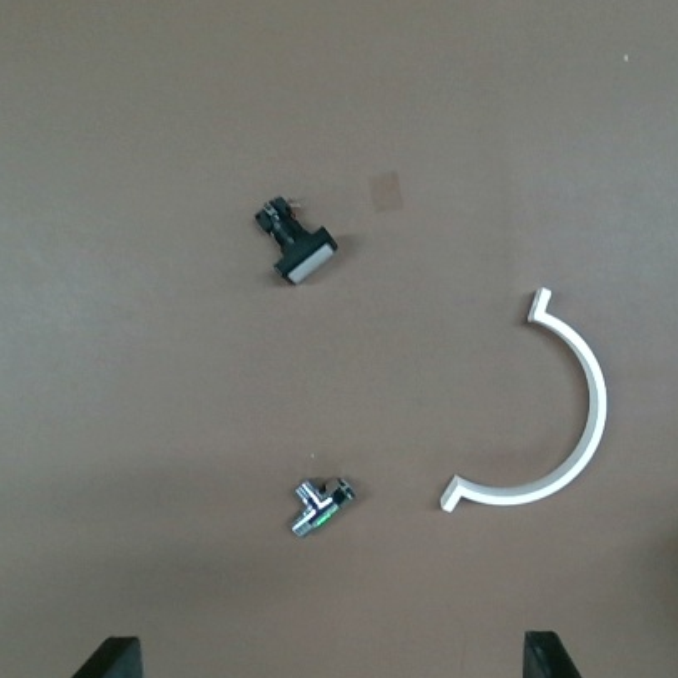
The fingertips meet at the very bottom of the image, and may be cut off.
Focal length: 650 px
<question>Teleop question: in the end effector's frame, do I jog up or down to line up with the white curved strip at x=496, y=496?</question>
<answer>You'd move down.</answer>
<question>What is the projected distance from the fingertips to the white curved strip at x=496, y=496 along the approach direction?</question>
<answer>I'd say 36cm.</answer>
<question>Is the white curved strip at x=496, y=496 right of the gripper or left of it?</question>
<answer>right</answer>
